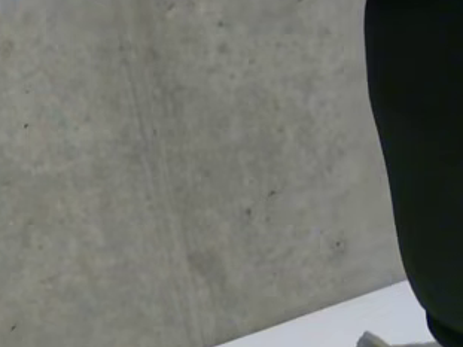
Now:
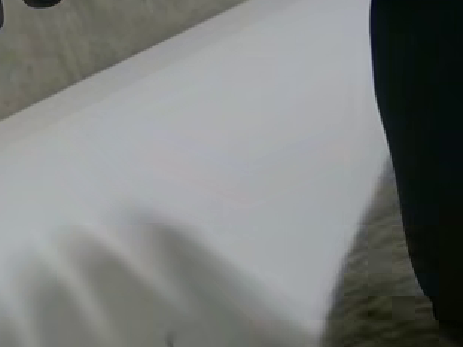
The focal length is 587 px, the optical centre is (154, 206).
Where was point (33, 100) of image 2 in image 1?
out of view
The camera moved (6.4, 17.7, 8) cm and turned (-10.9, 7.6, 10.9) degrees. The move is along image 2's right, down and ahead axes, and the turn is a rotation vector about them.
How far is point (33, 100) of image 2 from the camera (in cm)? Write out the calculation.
Match in image 1: out of view, so can't triangulate
Depth by eye ≈ 65.6 cm
